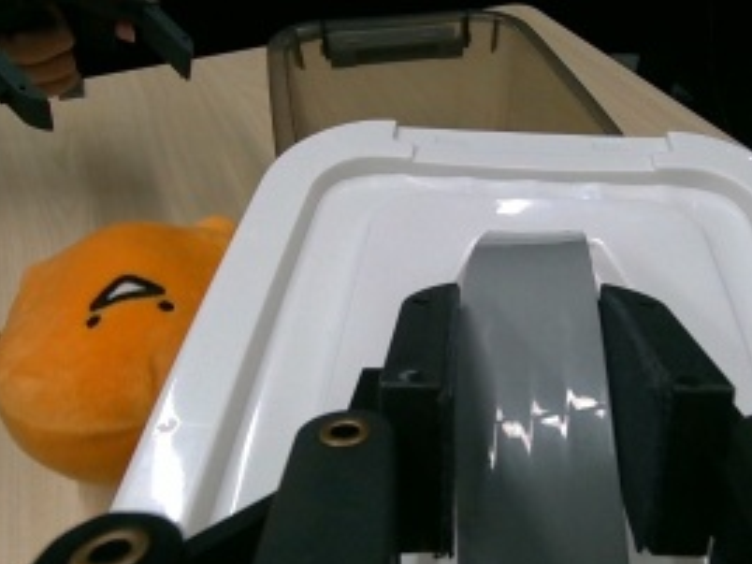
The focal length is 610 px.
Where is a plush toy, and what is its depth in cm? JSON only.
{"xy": [82, 349], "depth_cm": 23.2}
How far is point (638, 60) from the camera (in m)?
1.799
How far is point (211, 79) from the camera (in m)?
0.591
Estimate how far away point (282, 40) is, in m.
0.364
